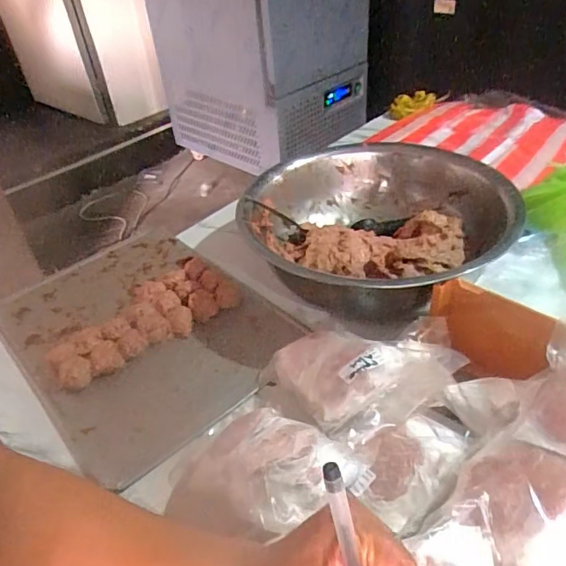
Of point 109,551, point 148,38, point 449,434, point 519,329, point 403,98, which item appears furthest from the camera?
point 148,38

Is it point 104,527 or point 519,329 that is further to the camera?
point 519,329

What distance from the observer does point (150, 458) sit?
571 millimetres

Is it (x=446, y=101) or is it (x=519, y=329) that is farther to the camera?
(x=446, y=101)

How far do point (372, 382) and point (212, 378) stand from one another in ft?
0.823

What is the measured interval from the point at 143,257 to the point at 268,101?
6.105 feet

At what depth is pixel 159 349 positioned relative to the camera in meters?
0.708

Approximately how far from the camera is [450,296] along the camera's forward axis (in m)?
0.593

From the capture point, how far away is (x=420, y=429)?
0.452m

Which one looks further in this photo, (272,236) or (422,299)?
(272,236)

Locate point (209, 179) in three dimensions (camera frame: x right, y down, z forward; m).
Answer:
(-0.410, -0.581, 2.760)

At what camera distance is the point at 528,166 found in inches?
39.59

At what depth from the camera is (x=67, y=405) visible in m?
0.641

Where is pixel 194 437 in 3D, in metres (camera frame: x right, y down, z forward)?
(-0.105, 0.183, 0.581)

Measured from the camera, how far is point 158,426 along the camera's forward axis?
0.597 metres

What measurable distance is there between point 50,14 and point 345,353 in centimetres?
254.4

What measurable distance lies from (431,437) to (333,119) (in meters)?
2.573

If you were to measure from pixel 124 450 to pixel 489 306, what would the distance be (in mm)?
464

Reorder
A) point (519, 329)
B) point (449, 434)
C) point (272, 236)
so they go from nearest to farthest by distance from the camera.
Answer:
point (449, 434)
point (519, 329)
point (272, 236)

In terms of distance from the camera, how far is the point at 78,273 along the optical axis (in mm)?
879

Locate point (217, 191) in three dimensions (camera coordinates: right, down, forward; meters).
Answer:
(-0.361, -0.501, 2.705)

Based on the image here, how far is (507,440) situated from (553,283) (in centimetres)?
42.2

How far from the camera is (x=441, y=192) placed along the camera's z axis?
868 mm
